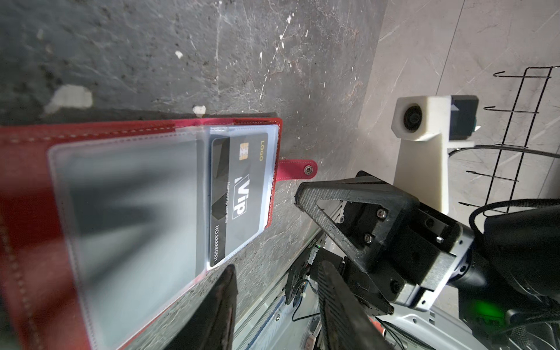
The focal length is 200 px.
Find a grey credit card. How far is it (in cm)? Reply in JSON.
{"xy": [238, 152], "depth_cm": 13.1}
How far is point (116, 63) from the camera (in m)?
0.075
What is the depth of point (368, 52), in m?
0.474
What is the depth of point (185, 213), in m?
0.108
